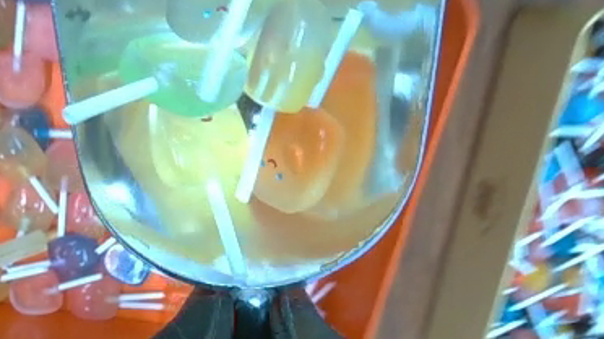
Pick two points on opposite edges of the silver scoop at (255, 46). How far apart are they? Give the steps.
True size ~ 5.7 cm
Opposite edges: (59, 46), (439, 46)
Size in the image = 439 - 59 = 380 px
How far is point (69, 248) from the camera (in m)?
0.282
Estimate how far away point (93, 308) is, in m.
0.293
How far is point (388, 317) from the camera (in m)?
0.341
